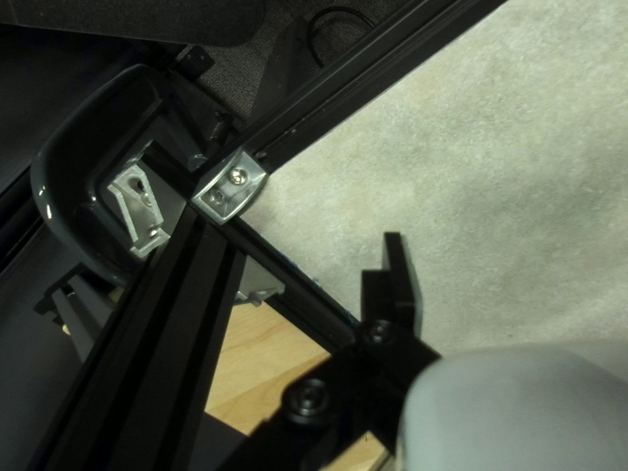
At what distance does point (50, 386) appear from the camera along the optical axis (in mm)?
500

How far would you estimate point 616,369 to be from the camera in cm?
7.3

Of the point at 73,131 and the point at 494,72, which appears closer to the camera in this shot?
the point at 494,72

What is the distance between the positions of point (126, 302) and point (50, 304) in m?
0.13

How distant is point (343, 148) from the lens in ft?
0.73

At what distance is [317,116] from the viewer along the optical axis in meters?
0.21

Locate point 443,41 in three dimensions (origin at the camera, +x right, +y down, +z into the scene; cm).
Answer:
(5.4, -8.1, 19.1)

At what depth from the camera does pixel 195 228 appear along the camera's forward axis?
8.55 inches

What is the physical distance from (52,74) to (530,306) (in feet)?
2.59

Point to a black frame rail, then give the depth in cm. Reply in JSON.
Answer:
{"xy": [343, 88], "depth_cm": 20.7}

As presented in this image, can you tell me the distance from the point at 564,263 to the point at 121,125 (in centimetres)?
27.0

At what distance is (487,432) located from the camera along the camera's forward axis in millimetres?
66

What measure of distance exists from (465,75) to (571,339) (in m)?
0.20

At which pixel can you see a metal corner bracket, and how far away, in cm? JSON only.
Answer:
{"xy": [231, 186], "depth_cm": 23.0}

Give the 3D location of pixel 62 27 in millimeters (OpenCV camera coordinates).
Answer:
(-191, -158, 367)

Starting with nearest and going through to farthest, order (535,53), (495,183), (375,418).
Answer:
(375,418)
(535,53)
(495,183)

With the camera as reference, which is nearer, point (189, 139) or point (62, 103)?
point (189, 139)

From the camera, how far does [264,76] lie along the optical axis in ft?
3.44

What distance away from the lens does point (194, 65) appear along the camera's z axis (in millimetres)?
1105
